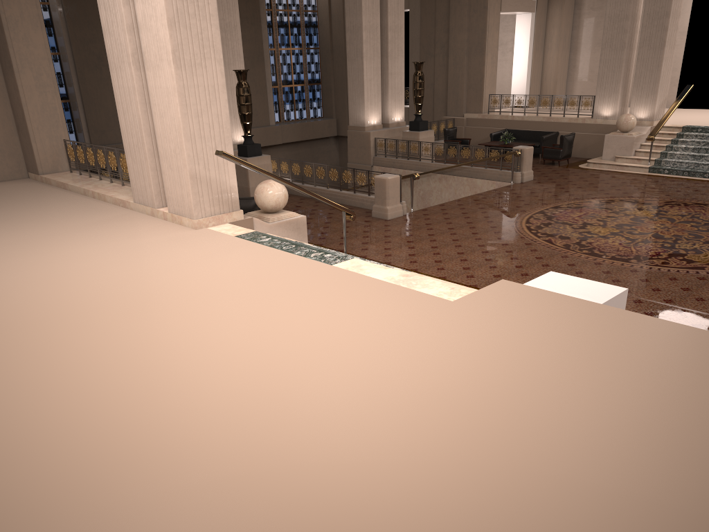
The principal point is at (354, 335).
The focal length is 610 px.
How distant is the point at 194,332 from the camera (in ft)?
15.9

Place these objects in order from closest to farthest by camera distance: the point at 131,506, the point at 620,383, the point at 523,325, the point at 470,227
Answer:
the point at 131,506, the point at 620,383, the point at 523,325, the point at 470,227

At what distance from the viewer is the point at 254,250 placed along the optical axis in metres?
6.93

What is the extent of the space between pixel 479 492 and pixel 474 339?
1788mm

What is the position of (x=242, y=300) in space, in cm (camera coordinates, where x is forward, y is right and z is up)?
(546, -100, 31)

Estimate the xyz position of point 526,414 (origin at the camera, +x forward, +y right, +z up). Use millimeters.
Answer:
(3584, 1011, -461)

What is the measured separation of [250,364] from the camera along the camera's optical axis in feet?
14.1

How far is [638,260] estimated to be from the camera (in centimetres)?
921

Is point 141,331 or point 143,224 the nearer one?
point 141,331

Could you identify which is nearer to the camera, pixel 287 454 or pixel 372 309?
pixel 287 454

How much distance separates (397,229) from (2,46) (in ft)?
25.7

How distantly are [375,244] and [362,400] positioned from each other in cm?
695

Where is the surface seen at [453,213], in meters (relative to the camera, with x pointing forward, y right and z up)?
(12.39, 2.02, 2.50)

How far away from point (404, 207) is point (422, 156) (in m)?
6.12

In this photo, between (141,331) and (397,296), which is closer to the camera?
(141,331)

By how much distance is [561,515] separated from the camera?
2796 mm

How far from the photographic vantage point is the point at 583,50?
904 inches

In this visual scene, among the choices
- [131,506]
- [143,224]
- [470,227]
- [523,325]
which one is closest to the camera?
[131,506]

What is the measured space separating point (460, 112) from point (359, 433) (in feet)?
64.9

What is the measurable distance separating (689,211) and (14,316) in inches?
462

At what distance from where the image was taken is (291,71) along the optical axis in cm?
2433

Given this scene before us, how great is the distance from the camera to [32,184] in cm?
1148

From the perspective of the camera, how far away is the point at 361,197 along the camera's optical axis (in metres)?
13.0
